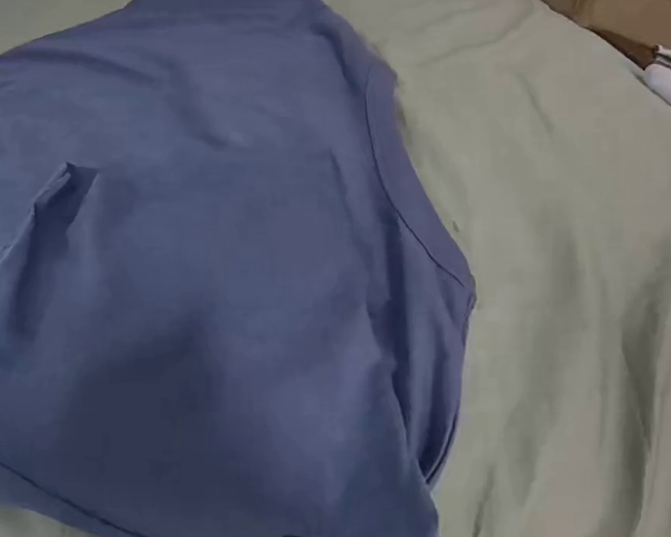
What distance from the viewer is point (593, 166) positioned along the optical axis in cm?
27.2

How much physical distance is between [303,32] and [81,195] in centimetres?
24.8

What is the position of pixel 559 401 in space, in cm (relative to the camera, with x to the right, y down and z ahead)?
(9.5, 5.0, 16.2)

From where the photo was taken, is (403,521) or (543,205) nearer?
(403,521)

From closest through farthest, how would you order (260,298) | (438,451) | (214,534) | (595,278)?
1. (214,534)
2. (438,451)
3. (260,298)
4. (595,278)

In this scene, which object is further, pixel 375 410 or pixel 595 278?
pixel 595 278

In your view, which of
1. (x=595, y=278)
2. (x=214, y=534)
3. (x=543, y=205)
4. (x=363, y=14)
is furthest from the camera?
(x=363, y=14)

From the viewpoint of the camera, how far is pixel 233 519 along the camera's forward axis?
127mm

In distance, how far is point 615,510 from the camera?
13.5cm

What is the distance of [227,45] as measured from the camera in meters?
0.344

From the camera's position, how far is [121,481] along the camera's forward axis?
0.132 metres

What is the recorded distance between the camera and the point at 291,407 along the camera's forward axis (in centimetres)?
15.3

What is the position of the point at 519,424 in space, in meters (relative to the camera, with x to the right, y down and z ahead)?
(0.074, 0.057, 0.156)

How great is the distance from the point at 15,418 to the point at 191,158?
169 millimetres

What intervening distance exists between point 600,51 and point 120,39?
0.531 metres

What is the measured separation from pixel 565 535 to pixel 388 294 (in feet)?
0.403

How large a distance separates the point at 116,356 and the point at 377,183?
15.6 cm

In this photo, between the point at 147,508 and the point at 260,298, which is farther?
the point at 260,298

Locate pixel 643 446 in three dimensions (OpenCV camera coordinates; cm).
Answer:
(13.8, 6.8, 15.1)

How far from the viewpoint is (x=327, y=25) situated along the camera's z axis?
375 mm

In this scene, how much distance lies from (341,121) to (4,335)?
225 millimetres

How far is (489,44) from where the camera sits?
383 mm

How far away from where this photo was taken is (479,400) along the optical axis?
6.34 inches
